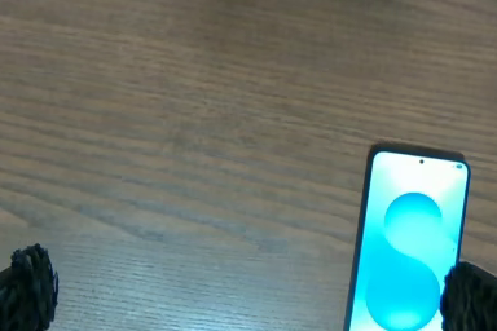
How far do I shift left or right to line up with the phone?
[A] 12.2cm to the left
[B] 12.2cm to the right
Answer:
[B]
Suppose you drive the end effector forward by 40cm. Would you still come up short of the phone?
[A] Yes
[B] No
Answer:
[B]
